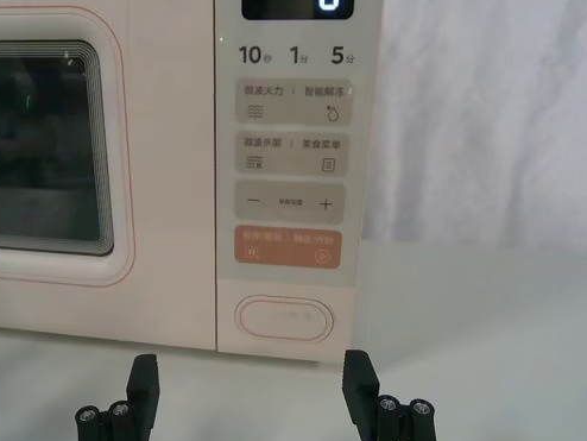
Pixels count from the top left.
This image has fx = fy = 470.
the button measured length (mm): 57
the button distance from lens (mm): 276
